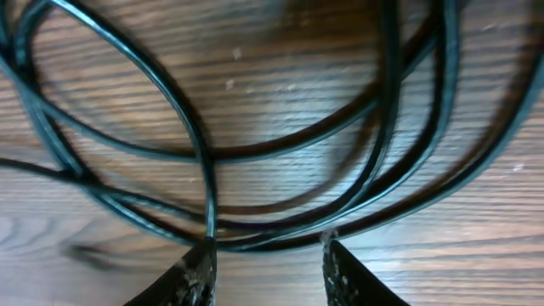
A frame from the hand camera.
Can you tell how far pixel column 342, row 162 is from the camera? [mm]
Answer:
102 mm
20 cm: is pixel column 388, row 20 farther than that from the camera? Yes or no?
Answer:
No
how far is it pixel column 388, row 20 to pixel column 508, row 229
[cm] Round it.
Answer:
10 cm
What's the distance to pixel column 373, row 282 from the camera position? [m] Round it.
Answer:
0.06 m
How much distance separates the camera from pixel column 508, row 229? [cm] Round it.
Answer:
11 cm
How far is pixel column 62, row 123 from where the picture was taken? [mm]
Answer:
116 mm
